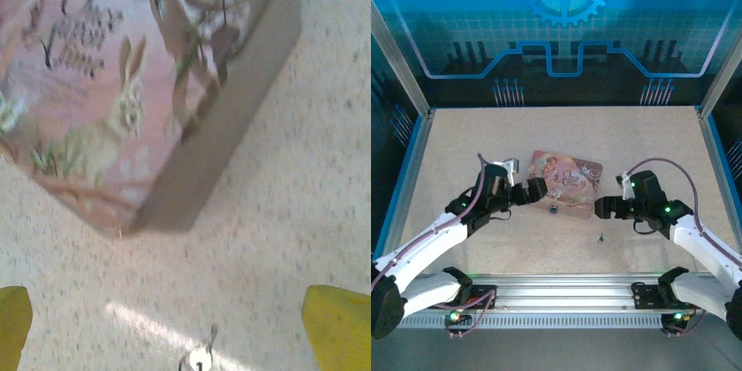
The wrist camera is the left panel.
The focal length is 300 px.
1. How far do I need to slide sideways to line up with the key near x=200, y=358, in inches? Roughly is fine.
Looks like 1 in right.
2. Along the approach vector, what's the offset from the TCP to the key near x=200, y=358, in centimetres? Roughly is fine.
Around 6 cm to go.
